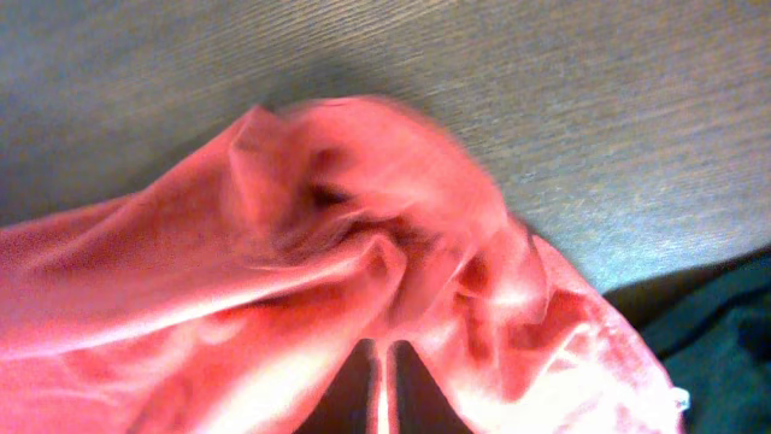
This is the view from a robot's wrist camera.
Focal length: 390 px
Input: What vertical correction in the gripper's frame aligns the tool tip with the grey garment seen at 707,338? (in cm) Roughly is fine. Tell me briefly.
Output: Go 5 cm down.
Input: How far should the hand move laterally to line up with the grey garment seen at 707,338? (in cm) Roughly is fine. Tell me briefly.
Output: From here, 15 cm to the right.
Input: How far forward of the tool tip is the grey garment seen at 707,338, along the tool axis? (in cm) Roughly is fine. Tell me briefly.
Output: Around 6 cm forward.
